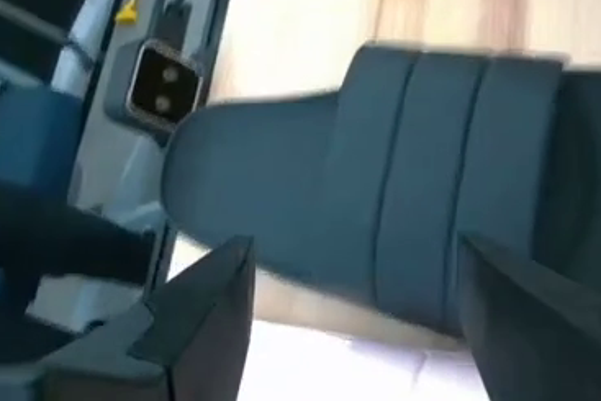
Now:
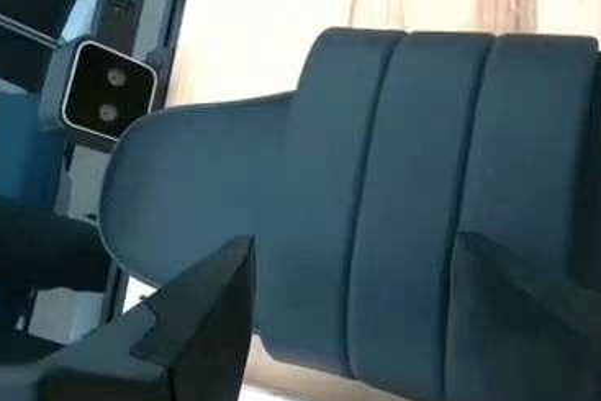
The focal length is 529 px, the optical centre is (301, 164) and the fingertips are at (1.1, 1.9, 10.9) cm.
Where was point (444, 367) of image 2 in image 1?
[446, 306]
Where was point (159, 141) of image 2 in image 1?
[217, 130]
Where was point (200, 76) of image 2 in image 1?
[240, 74]
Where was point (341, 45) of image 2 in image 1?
[374, 59]
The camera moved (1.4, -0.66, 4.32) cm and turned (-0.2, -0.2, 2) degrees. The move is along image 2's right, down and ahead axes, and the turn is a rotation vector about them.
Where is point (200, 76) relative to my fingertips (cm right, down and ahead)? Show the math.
Match in image 1: (240, 74)
Lens distortion: small
With the camera's turn undone = (240, 74) rotated by (0.2, 0.2, -2) degrees = (239, 74)
Shift in x = 239 - 200 = 39 px
Pixels from centre = 239 - 301 = -62 px
Depth = (focal length * move right - pixels from centre * move ahead) / shift = (529 * 1.4 - (-62) * 4.32) / 39 = (740.6 - (-267.84)) / 39 = 1008.44 / 39 = 25.9 cm
Right of the camera = (x - centre x) * depth / focal length = (200 - 301) * 25.9 / 529 = -4.9 cm
Down from the camera = (y - centre y) * depth / focal length = (76 - 164) * 25.9 / 529 = -4.3 cm
Offset = (right, down, depth) - fingertips = (-4.9, -4.3, 25.9) - (1.1, 1.9, 10.9) = (-6.0, -6.2, 15.0) cm
Between the fingers? no
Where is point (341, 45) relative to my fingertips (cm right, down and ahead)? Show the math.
Match in image 1: (374, 59)
Lens distortion: small
With the camera's turn undone = (374, 59) rotated by (0.2, 0.2, -2) degrees = (372, 55)
Shift in x = 372 - 341 = 31 px
Pixels from centre = 372 - 301 = 71 px
Depth = (focal length * move right - pixels from centre * move ahead) / shift = (529 * 1.4 - 71 * 4.32) / 31 = (740.6 - 306.72) / 31 = 433.88 / 31 = 14.0 cm
Right of the camera = (x - centre x) * depth / focal length = (341 - 301) * 14.0 / 529 = 1.1 cm
Down from the camera = (y - centre y) * depth / focal length = (45 - 164) * 14.0 / 529 = -3.1 cm
Offset = (right, down, depth) - fingertips = (1.1, -3.1, 14.0) - (1.1, 1.9, 10.9) = (0.0, -5.0, 3.1) cm
Between the fingers? no
